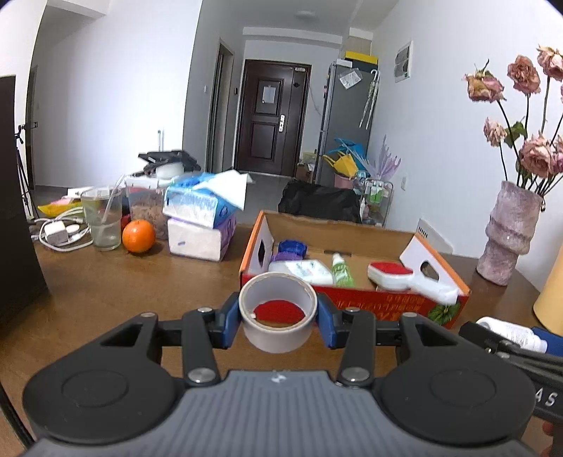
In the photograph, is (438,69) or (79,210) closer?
(79,210)

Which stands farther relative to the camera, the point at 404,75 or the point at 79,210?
the point at 404,75

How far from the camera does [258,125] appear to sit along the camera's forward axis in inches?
176.22

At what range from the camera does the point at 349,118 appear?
274.7cm

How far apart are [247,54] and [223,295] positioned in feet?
15.975

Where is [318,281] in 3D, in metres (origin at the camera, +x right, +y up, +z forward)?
(0.053, -0.065, 0.356)

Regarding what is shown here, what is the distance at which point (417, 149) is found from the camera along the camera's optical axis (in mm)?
1573

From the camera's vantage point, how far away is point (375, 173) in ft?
7.293

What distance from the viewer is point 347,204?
1.570 m

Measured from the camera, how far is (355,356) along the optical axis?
7.0cm

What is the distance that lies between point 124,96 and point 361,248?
3024mm

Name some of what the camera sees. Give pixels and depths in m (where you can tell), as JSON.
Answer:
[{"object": "red cardboard box", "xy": [355, 299], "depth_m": 0.306}, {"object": "straw", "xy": [104, 220], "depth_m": 0.409}, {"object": "white packet", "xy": [303, 272]}, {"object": "green tube", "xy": [341, 271], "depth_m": 0.412}, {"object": "red-topped white brush", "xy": [394, 276], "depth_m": 0.352}, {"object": "wooden table", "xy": [123, 281], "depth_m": 0.355}]

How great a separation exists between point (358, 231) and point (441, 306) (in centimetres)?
24.1

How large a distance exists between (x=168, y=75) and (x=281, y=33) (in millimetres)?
2502

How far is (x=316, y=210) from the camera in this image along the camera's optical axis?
5.173 ft

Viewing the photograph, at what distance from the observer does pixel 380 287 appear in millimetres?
395

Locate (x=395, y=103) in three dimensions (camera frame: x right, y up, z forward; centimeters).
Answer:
(104.7, 118.1, 200.6)

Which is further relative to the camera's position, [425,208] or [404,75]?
[404,75]
